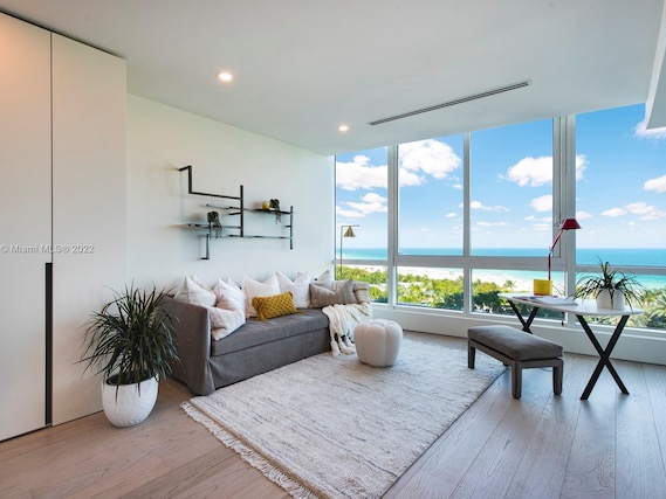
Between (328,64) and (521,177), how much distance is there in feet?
10.2

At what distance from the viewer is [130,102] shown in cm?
326

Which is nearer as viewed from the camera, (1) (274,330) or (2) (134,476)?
(2) (134,476)

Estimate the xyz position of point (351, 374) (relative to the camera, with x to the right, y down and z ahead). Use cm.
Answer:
(17, 120, 326)

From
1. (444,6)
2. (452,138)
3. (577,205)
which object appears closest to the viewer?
(444,6)

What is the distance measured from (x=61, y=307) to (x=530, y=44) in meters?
3.94

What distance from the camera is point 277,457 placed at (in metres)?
1.98

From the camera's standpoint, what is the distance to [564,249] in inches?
167

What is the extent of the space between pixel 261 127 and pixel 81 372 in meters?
3.26

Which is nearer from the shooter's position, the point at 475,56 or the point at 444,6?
the point at 444,6

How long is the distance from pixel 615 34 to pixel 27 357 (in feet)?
15.2

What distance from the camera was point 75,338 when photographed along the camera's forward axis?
240cm

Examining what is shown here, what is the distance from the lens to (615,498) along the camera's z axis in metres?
1.73

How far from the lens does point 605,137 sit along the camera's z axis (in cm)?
408

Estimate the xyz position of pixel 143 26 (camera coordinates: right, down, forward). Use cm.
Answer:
(-131, -154, 228)

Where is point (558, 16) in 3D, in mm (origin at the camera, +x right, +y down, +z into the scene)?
(1475, -1525, 2290)

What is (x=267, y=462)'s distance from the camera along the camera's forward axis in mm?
1951

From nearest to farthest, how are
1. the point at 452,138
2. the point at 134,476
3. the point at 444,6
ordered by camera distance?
1. the point at 134,476
2. the point at 444,6
3. the point at 452,138

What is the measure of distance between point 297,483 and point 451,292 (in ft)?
12.5

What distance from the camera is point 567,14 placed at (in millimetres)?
2268

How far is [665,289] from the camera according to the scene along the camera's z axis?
3.81 m

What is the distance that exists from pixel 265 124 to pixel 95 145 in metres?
2.09

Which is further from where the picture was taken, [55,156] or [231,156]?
[231,156]
